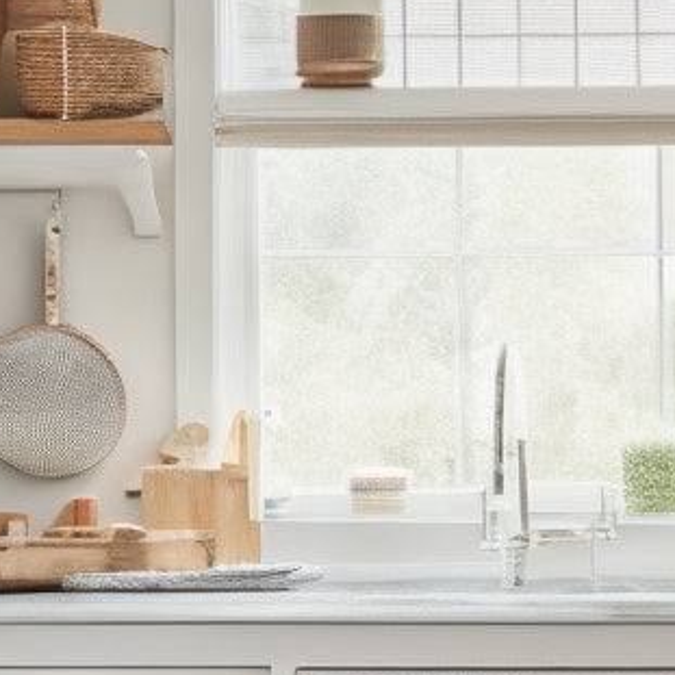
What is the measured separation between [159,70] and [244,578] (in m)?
1.01

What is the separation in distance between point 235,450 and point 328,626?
2.47 feet

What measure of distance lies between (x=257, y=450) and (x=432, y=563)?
0.44 meters

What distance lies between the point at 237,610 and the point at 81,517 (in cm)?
70

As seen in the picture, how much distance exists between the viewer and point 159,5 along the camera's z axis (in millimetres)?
4306

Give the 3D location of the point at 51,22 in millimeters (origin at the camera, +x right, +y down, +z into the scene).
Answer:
(-575, -635, 4178)

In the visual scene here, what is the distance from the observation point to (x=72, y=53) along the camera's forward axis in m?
3.98

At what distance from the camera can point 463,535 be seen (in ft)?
13.7

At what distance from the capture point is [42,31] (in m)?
3.99

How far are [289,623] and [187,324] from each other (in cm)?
93

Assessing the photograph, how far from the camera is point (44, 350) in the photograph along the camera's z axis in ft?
13.9

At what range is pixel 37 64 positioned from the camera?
400 centimetres

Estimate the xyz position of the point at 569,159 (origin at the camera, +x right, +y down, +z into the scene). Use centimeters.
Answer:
(49, -38, 430)

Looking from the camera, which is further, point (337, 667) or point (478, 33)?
point (478, 33)

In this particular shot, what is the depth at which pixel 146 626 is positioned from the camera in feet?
11.6

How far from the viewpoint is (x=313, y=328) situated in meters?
4.31

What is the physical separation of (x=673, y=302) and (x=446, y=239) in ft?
1.65

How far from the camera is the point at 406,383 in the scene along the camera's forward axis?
14.1ft

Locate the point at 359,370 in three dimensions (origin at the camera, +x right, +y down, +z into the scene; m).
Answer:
(0.05, 0.07, 4.30)

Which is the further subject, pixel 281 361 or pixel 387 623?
pixel 281 361
